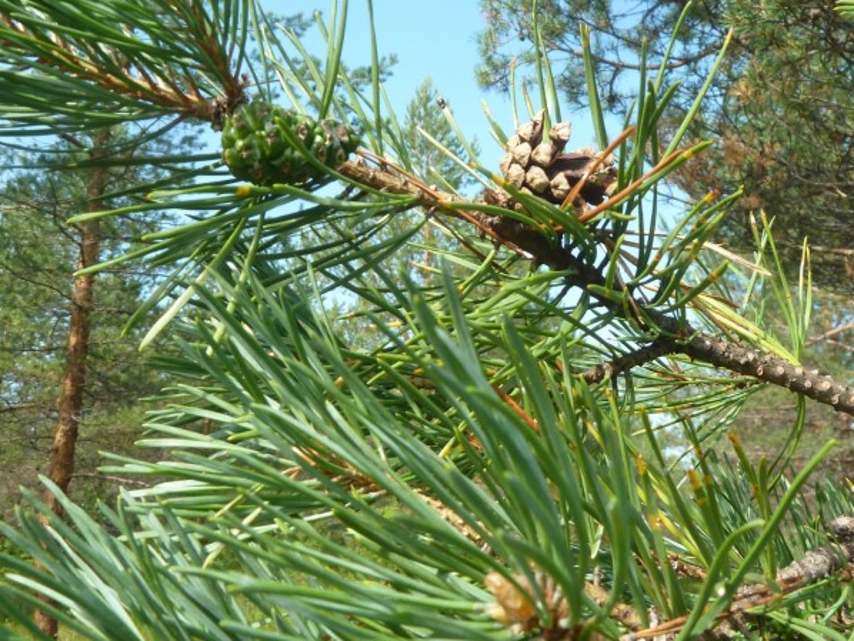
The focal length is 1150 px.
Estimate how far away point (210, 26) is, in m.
0.341
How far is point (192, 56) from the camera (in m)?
0.337
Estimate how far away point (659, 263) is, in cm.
35.2
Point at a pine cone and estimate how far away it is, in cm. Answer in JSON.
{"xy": [276, 149], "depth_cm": 33.4}
